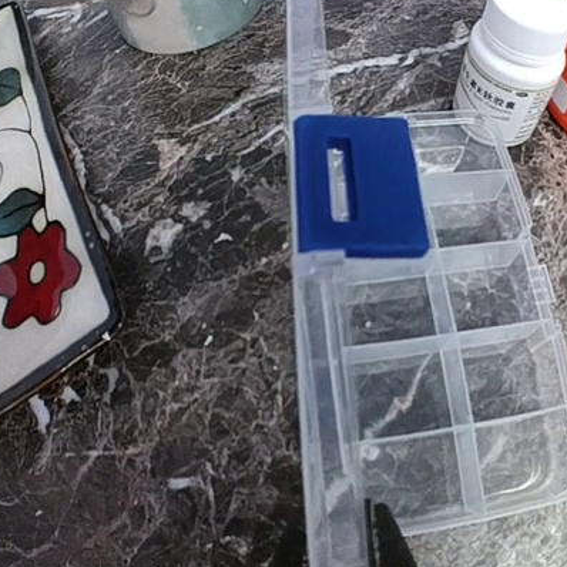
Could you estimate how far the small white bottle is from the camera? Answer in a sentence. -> The range from the camera to the small white bottle is 5.4 inches.
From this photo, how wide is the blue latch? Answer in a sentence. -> Measured across, the blue latch comes to 0.8 inches.
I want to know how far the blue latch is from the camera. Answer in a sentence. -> In camera coordinates, the blue latch has a depth of 2.8 inches.
